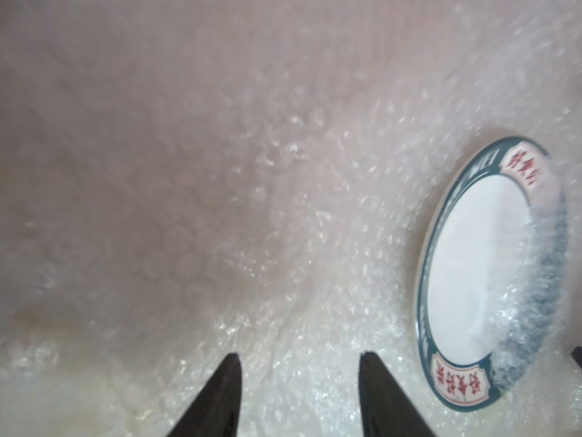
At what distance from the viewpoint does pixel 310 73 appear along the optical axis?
125 millimetres

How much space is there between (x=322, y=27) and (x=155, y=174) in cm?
9.7

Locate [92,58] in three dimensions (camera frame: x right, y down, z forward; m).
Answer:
(-0.070, -0.052, 0.096)

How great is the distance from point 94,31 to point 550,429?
510 millimetres

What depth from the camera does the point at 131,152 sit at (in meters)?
0.106

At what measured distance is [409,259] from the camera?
0.171 metres

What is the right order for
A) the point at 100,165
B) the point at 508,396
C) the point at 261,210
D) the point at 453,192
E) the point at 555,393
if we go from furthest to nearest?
the point at 555,393 > the point at 508,396 > the point at 453,192 > the point at 261,210 > the point at 100,165

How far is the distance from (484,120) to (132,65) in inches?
8.36

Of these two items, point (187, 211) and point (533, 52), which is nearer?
point (187, 211)

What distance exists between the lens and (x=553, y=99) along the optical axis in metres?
0.223

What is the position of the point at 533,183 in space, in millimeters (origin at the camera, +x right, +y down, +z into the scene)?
(203, -27, 221)

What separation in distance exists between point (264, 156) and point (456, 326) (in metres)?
0.183

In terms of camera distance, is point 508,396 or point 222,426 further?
point 508,396

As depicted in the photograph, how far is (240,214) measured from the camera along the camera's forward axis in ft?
0.414

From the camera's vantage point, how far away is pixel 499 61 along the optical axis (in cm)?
18.2

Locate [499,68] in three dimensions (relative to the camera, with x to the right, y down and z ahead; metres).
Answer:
(0.146, -0.097, 0.184)

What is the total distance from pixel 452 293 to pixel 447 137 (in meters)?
0.102

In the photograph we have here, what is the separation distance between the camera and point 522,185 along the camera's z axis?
0.215 m

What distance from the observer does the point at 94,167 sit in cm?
10.2

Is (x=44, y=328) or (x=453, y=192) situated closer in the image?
(x=44, y=328)

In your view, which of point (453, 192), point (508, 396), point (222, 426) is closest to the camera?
point (222, 426)

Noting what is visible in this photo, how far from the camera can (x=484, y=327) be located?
214 mm

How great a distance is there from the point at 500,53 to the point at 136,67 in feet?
0.734
